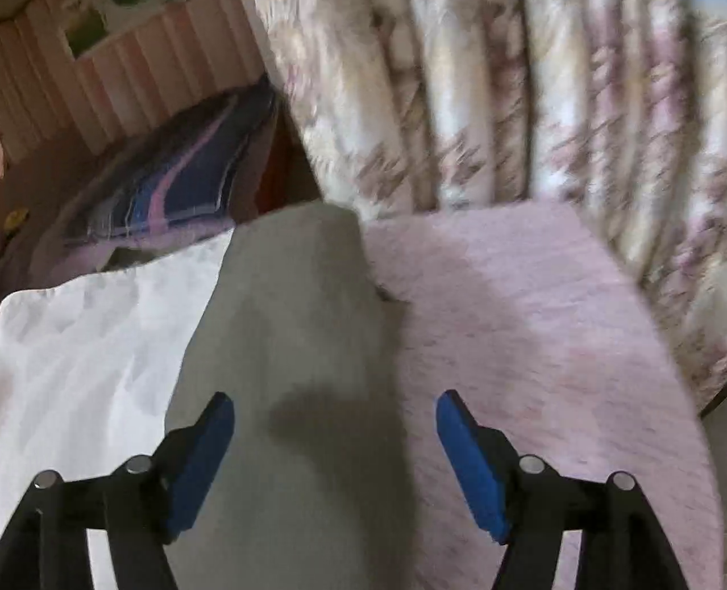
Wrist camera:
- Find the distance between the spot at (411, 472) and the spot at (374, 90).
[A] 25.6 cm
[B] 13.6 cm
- A
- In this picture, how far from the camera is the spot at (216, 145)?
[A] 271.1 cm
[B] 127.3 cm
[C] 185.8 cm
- B
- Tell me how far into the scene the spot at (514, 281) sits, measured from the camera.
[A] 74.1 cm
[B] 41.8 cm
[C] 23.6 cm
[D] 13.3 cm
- C
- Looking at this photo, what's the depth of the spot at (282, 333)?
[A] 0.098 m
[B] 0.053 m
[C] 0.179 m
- C
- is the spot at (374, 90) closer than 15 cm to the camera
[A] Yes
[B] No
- B
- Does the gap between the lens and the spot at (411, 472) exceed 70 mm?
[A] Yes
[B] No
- A
